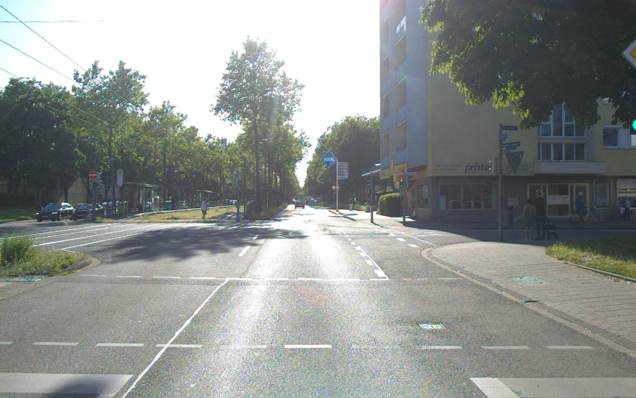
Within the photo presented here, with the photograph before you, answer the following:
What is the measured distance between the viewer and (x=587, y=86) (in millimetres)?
17701

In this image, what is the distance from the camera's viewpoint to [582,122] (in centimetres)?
1774

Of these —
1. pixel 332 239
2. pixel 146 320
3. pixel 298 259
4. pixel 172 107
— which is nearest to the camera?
pixel 146 320

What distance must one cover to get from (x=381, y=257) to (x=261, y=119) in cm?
3527

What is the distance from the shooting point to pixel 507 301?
28.1ft

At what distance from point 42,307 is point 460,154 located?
34.4 meters

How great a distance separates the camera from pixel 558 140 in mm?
40768

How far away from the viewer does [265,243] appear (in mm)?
19319

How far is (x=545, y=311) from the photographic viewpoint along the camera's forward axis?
7.95 m

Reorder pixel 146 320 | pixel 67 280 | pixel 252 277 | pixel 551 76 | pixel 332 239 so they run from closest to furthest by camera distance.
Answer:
pixel 146 320
pixel 67 280
pixel 252 277
pixel 551 76
pixel 332 239

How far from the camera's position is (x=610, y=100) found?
63.3 feet

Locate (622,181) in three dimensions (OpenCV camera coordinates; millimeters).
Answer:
(22144, -1234, 41305)

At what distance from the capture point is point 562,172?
3998 cm

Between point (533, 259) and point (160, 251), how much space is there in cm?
1001

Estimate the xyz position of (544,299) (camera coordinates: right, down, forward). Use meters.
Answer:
(3.48, 1.47, 8.75)

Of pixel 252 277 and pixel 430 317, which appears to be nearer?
pixel 430 317

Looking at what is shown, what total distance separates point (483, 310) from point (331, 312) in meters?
2.10

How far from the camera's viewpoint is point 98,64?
1798 inches

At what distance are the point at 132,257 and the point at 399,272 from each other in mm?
6963

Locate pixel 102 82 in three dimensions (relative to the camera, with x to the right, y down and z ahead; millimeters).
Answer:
(-17683, -9125, 46379)

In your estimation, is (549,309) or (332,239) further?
(332,239)

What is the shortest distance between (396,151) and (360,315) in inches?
1460

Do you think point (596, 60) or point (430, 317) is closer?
point (430, 317)
